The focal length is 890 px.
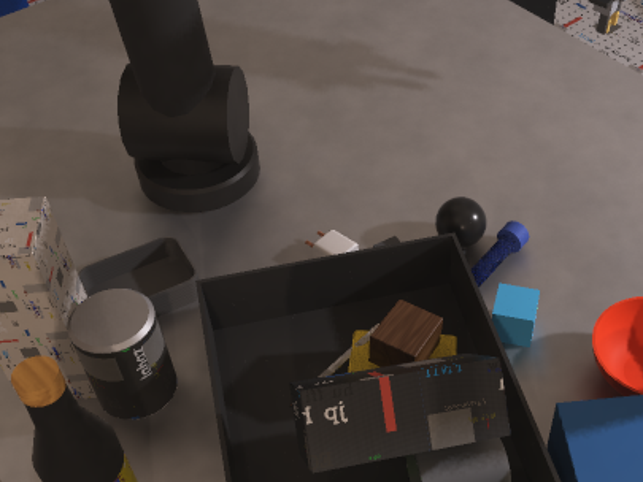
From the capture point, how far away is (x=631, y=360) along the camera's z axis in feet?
2.81

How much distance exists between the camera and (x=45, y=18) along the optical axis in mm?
1370

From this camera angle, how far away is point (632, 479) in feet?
2.26

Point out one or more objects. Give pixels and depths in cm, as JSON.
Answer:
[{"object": "block", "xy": [405, 336], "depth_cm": 81.1}, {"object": "tray", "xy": [148, 275], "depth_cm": 99.0}, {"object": "can", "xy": [123, 352], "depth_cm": 79.0}]

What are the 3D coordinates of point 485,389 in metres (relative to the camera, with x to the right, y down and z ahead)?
(0.127, 0.115, 0.682)

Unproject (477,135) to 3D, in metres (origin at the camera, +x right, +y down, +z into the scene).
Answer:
(0.197, -0.134, 1.128)

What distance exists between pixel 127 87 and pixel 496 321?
46.4 centimetres

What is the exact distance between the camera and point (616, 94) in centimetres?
117.2

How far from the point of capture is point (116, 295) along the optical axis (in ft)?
2.71

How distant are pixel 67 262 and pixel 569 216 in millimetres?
543

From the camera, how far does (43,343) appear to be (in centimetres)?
82.2

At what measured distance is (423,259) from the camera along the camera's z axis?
3.003ft

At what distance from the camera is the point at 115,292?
2.719ft
